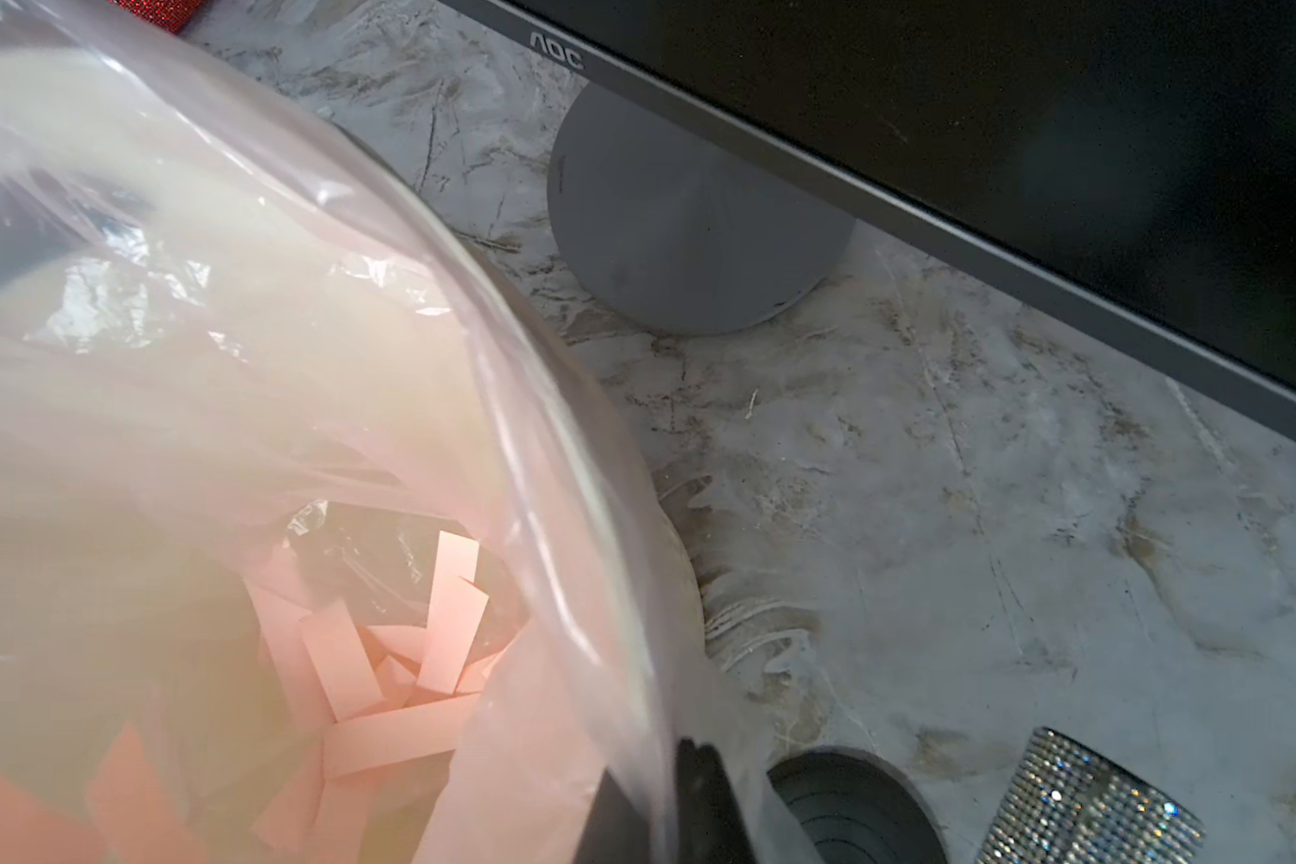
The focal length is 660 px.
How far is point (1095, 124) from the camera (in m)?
0.146
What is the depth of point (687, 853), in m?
0.073
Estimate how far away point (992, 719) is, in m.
0.342
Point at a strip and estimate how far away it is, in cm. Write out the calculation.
Location: (329, 633)
Edges: (320, 610), (362, 714)
Apparent size = sqrt((362 - 320)^2 + (714 - 610)^2) = 112 px
Actual size: about 4.9 cm
Distance = focal length * actual size / apparent size = 660 * 4.9 / 112 = 28.9 cm
